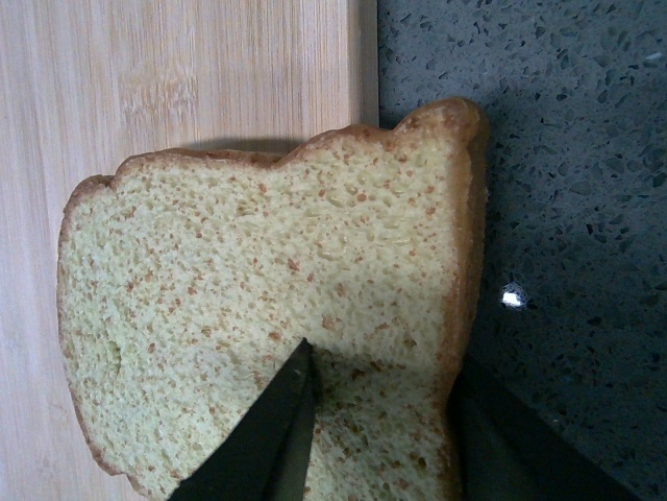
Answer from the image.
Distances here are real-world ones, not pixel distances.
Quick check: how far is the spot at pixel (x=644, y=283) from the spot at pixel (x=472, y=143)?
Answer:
~0.052m.
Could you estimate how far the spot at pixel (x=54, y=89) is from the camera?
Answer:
~0.162m.
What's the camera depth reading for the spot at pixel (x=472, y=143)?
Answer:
~0.077m.
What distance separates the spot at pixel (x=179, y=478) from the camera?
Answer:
~0.123m.
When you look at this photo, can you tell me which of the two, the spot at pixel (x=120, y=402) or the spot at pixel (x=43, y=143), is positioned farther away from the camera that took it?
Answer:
The spot at pixel (x=43, y=143).
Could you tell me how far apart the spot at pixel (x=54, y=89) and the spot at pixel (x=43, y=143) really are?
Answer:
~0.023m.
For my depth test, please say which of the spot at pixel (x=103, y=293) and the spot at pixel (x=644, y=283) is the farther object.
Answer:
The spot at pixel (x=103, y=293).
